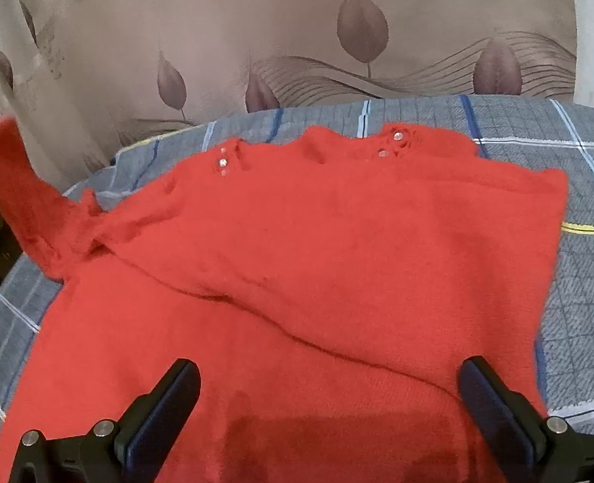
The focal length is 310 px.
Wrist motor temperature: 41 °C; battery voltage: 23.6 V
The red knitted sweater at [332, 257] — depth? I need it in cm.
16.3cm from the camera.
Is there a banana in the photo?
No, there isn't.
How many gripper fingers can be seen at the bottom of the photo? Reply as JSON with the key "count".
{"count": 2}
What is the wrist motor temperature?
The wrist motor temperature is 41 °C.
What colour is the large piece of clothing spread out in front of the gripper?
Red
